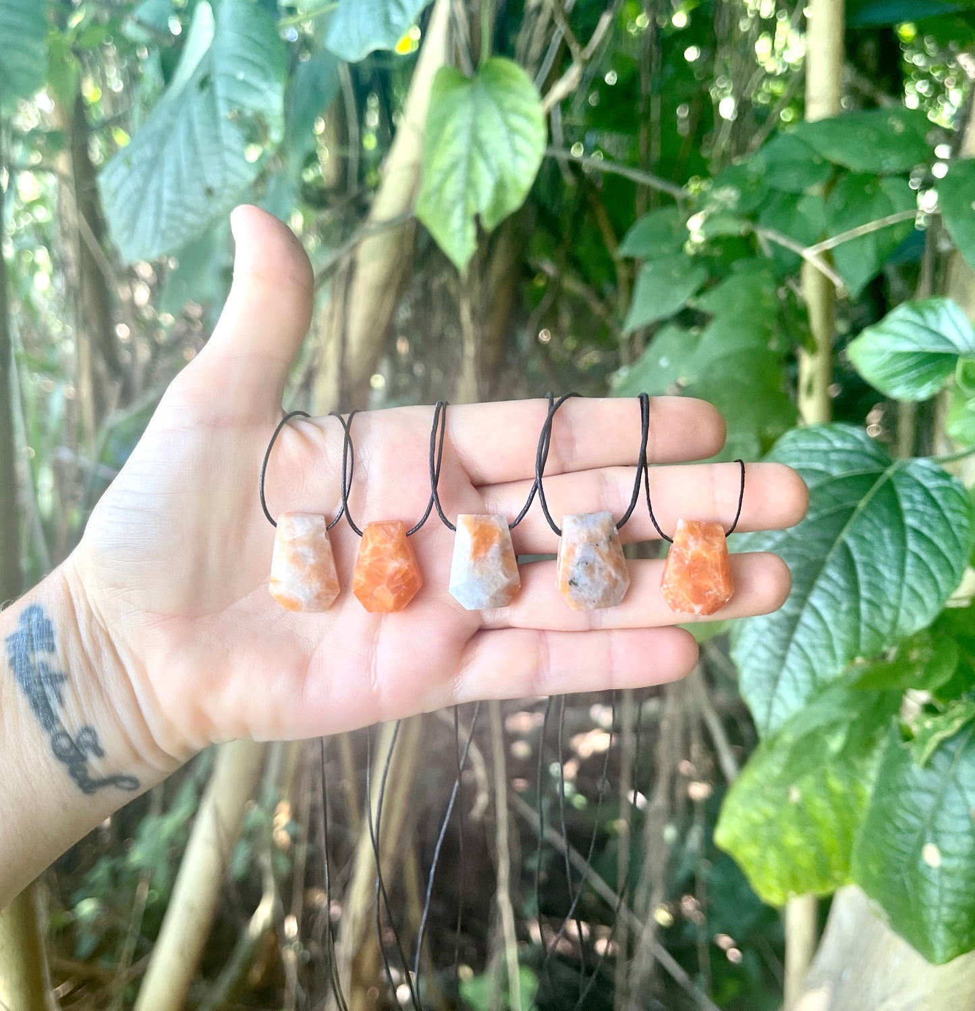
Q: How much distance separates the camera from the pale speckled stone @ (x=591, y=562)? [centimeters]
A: roughly 24.5 centimeters
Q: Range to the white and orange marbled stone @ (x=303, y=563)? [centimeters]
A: roughly 24.9 centimeters
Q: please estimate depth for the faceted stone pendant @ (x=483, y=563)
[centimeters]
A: roughly 24.6 centimeters
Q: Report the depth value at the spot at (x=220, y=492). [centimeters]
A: roughly 25.3 centimeters
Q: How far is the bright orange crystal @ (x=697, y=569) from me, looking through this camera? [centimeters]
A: roughly 24.0 centimeters
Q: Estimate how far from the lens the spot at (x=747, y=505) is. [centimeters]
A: roughly 24.3 centimeters
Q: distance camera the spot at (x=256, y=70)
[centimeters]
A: roughly 25.9 centimeters
